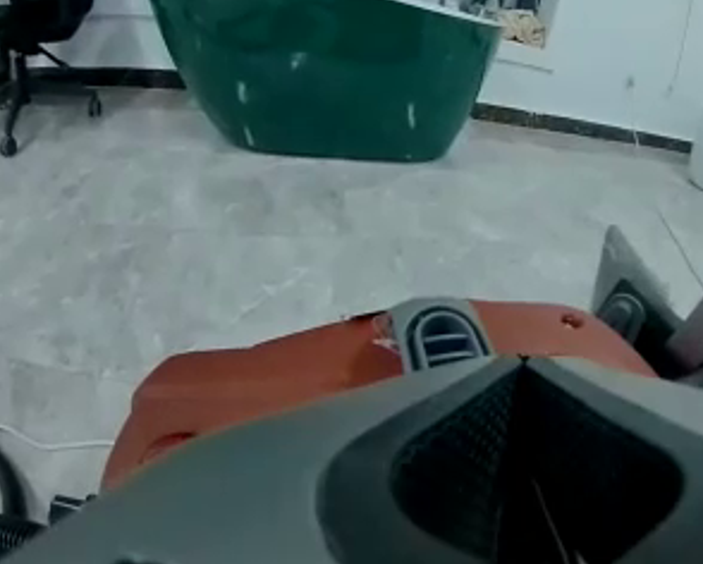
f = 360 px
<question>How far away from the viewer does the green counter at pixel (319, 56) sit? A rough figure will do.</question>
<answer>3ft</answer>
